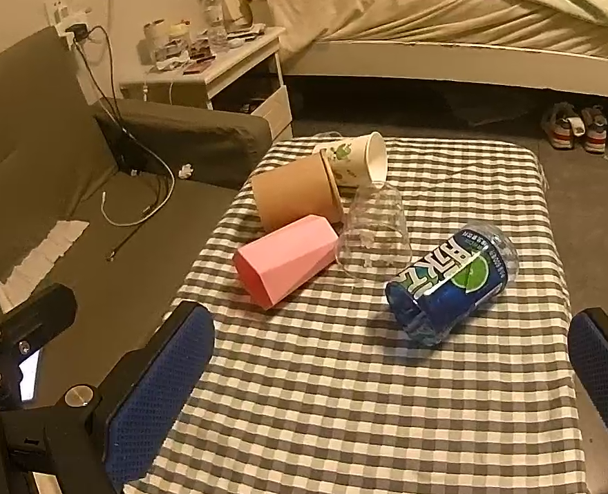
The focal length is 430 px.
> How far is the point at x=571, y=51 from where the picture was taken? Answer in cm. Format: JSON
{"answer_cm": 106.5}
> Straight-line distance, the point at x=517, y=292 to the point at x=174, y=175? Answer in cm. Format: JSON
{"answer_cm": 87.2}
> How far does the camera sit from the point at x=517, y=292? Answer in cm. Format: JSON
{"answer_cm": 37.0}
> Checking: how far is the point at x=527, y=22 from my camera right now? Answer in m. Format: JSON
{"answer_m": 1.076}
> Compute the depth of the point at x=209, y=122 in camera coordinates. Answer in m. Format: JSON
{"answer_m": 0.932}
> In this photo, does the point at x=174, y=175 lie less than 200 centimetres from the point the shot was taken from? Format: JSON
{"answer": true}
